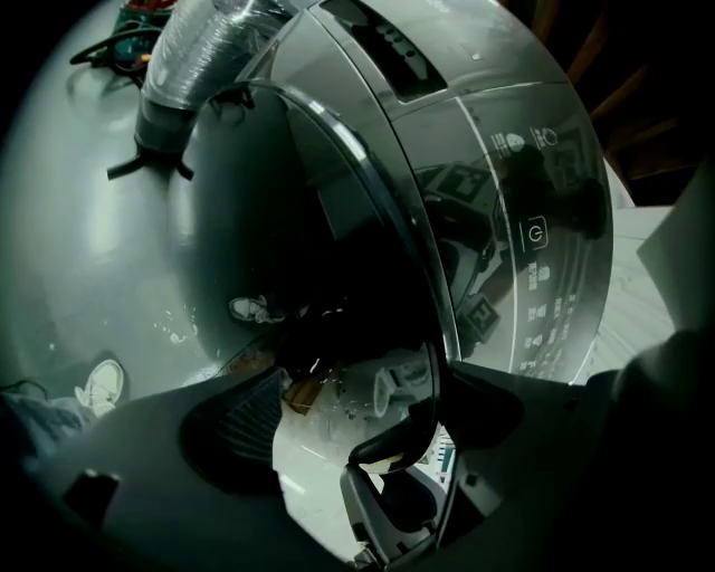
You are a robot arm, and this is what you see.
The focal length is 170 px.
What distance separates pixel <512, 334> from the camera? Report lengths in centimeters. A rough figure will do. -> 10 cm
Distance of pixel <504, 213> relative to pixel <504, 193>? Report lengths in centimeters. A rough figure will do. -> 1 cm
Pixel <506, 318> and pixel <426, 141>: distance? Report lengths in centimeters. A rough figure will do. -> 12 cm
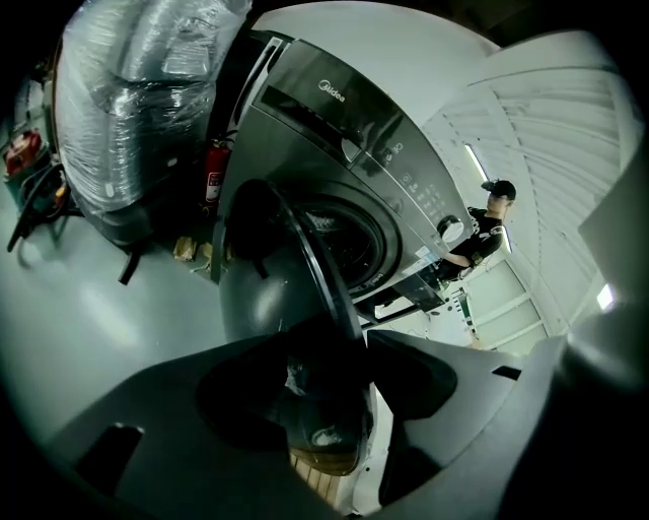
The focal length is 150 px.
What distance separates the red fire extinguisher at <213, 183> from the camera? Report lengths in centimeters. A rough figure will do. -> 62 cm
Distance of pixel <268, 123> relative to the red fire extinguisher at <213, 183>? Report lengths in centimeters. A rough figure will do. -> 65 cm
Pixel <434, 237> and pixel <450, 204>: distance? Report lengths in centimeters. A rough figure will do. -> 9 cm
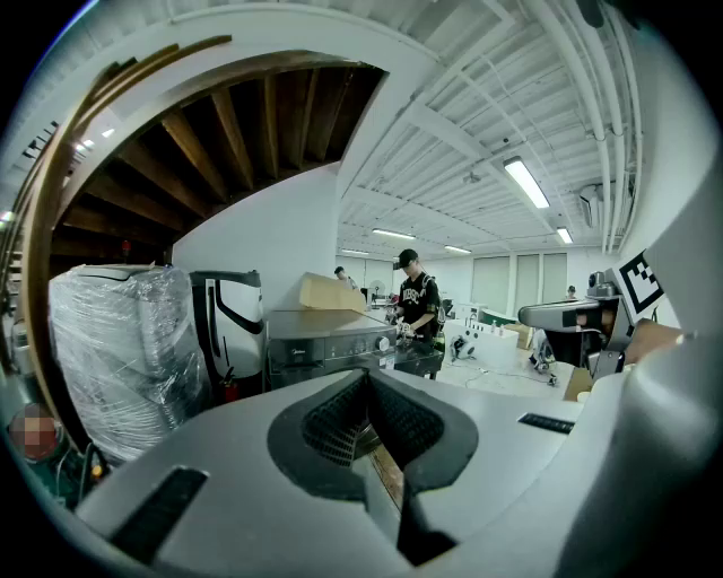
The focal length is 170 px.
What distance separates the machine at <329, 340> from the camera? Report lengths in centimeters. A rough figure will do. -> 64 cm
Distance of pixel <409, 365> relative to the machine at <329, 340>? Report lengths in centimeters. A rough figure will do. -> 69 cm
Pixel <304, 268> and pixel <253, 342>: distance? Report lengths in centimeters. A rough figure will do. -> 91 cm
